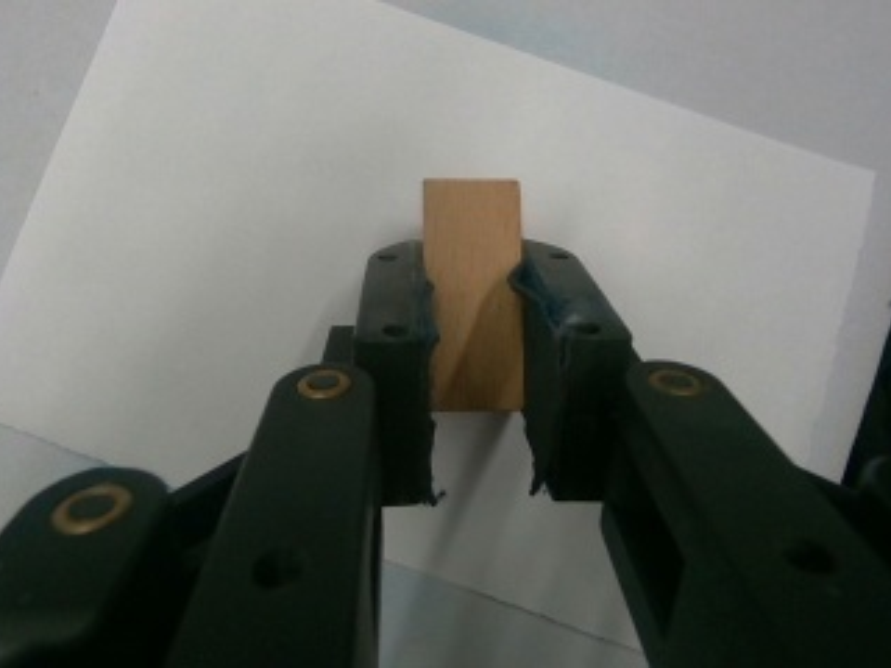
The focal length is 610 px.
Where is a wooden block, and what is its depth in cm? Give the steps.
Location: (471, 207)
Endpoints: (471, 181), (475, 409)
Span in pixels = sqrt((475 - 471)**2 + (409 - 181)**2) = 228 px
Physical span ~ 3.7 cm
Distance from the camera = focal length * physical span / span in pixels = 610 * 3.7 / 228 = 9.9 cm
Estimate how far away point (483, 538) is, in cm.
10.9
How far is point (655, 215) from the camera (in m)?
0.114
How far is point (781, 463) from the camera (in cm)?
6.3
